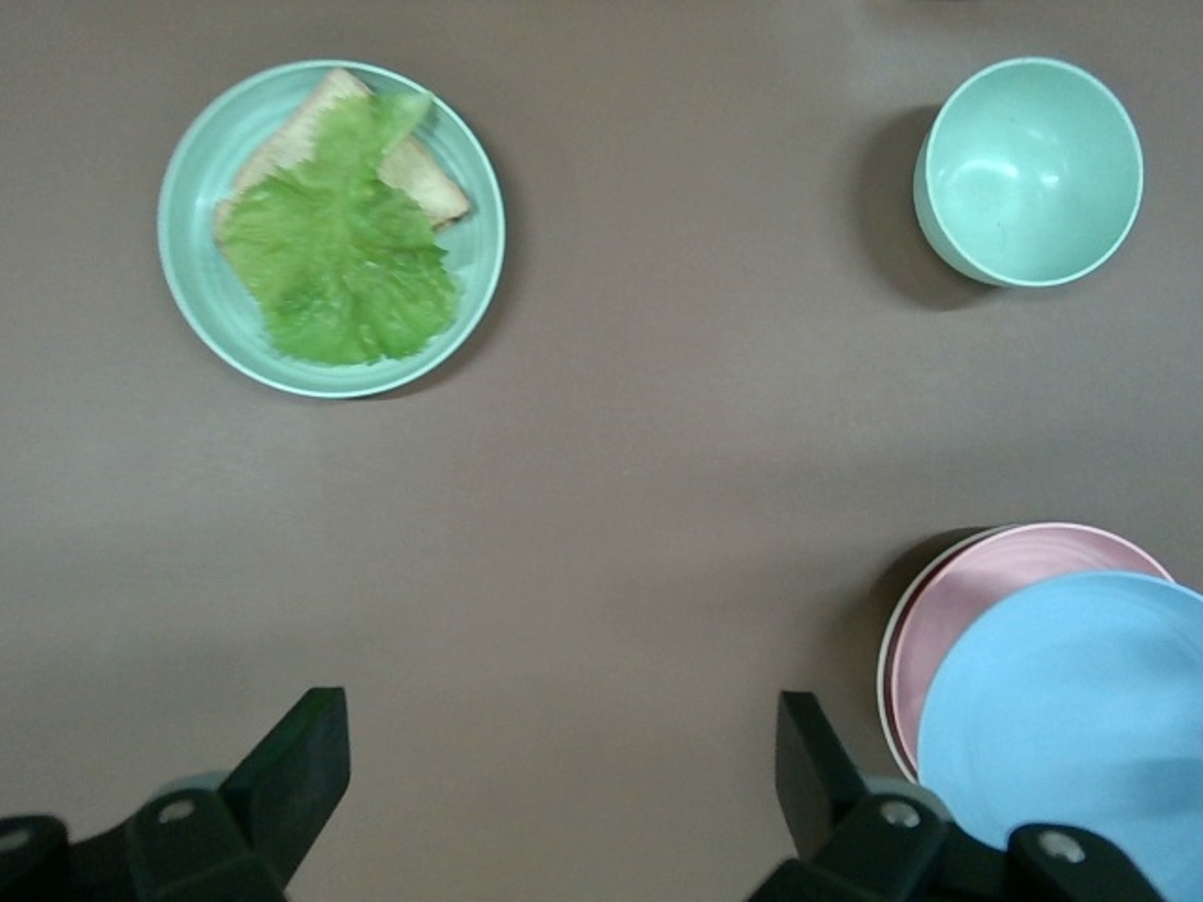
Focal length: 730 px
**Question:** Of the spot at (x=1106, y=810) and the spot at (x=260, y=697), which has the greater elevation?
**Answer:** It's the spot at (x=1106, y=810).

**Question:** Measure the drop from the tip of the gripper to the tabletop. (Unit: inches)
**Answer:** The drop is 11.6 in.

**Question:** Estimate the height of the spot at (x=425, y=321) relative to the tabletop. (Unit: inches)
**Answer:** It's 0.7 in up.

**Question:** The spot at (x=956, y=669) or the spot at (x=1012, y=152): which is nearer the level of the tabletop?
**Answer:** It's the spot at (x=1012, y=152).

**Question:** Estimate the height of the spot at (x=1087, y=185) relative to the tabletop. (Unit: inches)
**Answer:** It's 1.2 in up.

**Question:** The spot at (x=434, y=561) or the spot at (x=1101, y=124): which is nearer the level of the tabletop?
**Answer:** It's the spot at (x=434, y=561).

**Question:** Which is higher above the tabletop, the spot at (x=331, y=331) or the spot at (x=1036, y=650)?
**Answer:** It's the spot at (x=1036, y=650).

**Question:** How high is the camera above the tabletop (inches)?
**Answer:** The camera is at 18.0 in.

